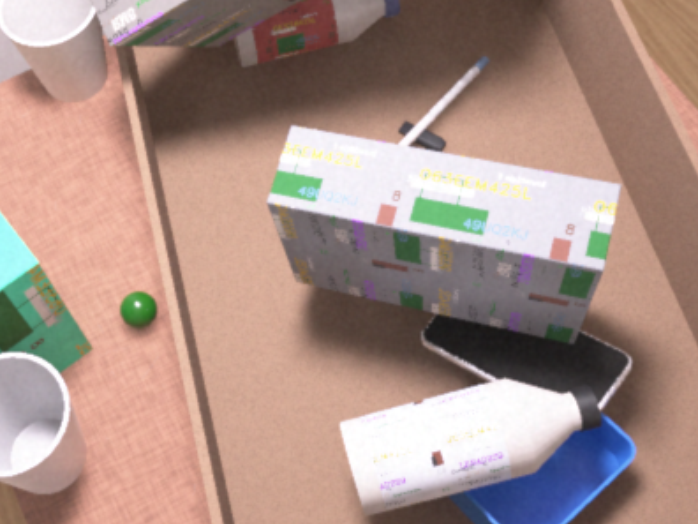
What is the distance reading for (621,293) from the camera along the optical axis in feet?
2.747

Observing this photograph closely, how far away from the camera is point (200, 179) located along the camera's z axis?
890 millimetres

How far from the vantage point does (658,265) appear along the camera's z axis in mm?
849

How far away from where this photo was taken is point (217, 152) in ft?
2.960

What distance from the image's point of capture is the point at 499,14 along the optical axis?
0.968m

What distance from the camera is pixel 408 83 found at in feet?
3.063

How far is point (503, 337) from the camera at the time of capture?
0.776 meters

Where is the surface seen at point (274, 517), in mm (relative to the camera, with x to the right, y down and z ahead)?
(-57, 195, 754)

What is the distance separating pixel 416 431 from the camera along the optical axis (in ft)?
2.210

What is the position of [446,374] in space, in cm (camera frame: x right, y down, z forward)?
(7.7, 9.0, 80.6)

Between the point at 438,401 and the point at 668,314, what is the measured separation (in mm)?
243
